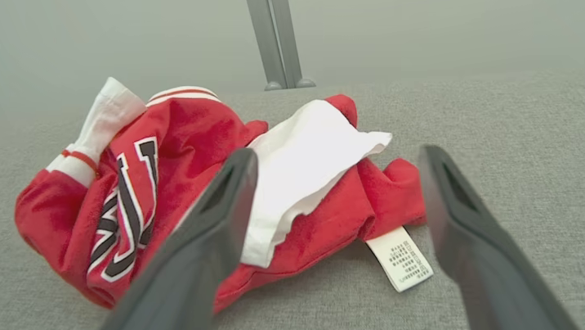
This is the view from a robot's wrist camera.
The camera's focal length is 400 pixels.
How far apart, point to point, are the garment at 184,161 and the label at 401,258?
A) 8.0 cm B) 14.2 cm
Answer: B)
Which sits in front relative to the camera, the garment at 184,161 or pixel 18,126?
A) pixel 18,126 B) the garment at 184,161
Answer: B)
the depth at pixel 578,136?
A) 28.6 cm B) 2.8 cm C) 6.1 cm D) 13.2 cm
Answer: A)
